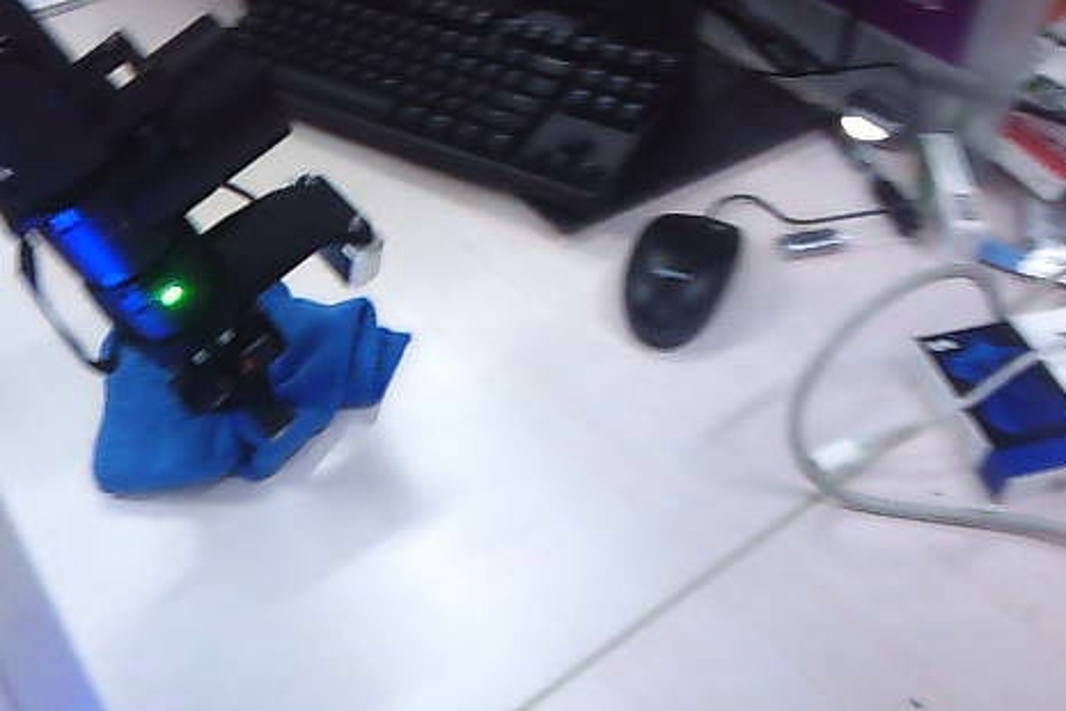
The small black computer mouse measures 2 in across.
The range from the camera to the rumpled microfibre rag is 22 in.
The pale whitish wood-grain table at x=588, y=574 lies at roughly 20 in from the camera.
